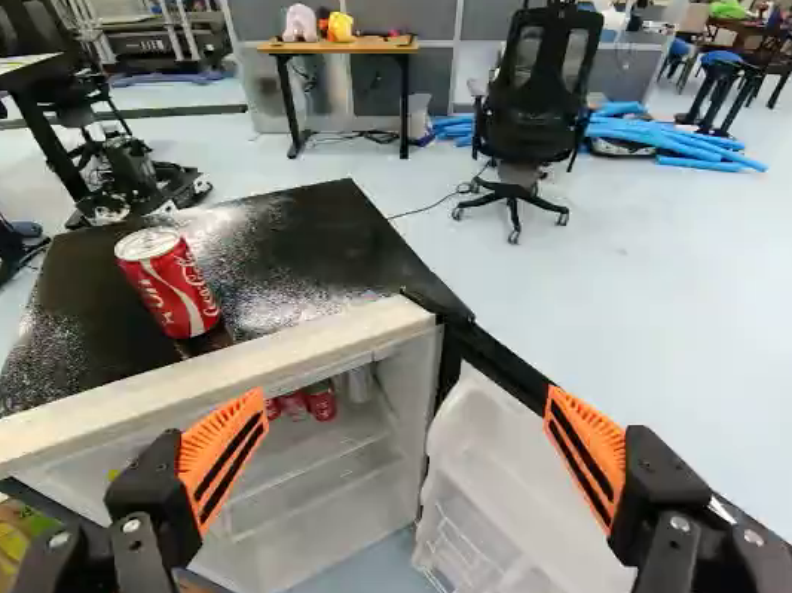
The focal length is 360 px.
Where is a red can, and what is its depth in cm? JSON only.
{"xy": [155, 259], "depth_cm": 31.0}
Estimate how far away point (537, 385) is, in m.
0.359
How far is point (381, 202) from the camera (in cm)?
224.7
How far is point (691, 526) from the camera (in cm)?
10.3
